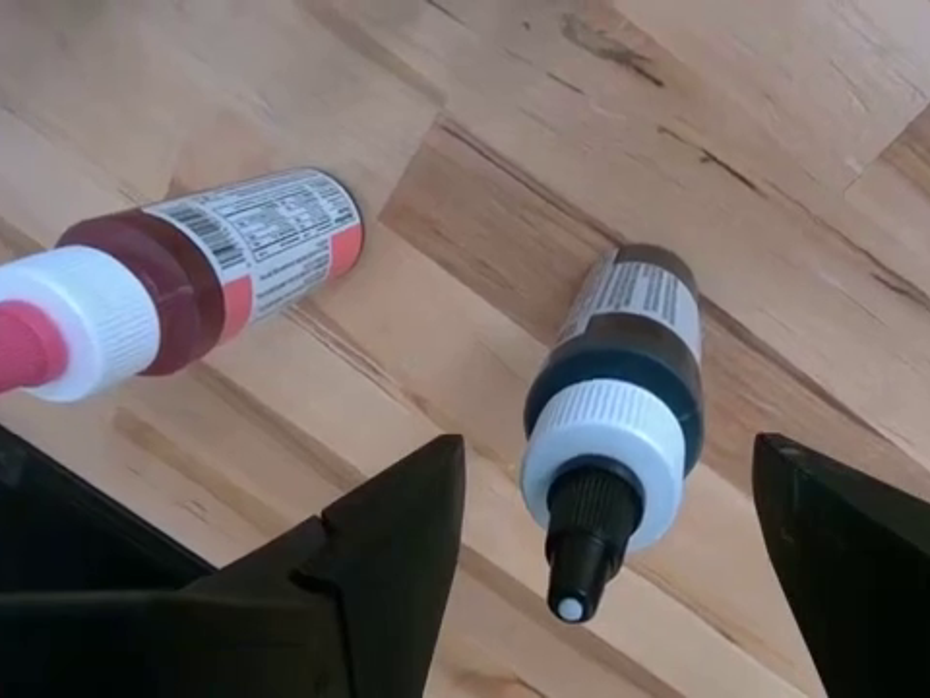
In the tool frame, the up-or-down offset from the tool line to the pink bottle near <113, 307> is 0.9 inches up.
Seen from the wrist camera, the pink bottle near <113, 307> is offset from the fingertips by 3.6 inches left.
Seen from the gripper's frame, the fingertips reach the large dark food coloring bottle near <613, 406> by moving 0.0 inches left, 0.4 inches up and 0.0 inches back.
From the lens, the pink bottle near <113, 307> is about 4.5 inches away.
